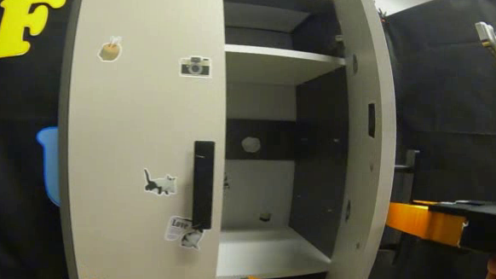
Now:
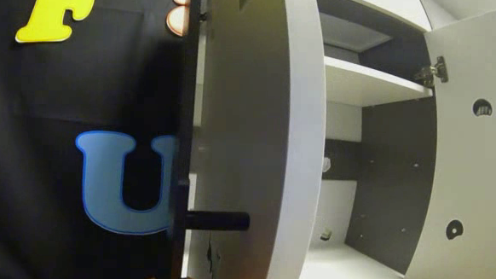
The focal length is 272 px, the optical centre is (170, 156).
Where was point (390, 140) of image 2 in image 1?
[307, 120]
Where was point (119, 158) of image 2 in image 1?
hidden
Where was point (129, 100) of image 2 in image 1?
hidden
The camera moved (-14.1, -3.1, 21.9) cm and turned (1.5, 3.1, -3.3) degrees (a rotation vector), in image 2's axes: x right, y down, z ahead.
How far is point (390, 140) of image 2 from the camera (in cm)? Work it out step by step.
Match in image 1: (307, 120)
Lens distortion: too large to triangulate
Depth by eye ≈ 43.5 cm
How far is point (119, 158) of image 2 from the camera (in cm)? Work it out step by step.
Match in image 1: hidden, so can't triangulate
Depth by eye ≈ 61.9 cm
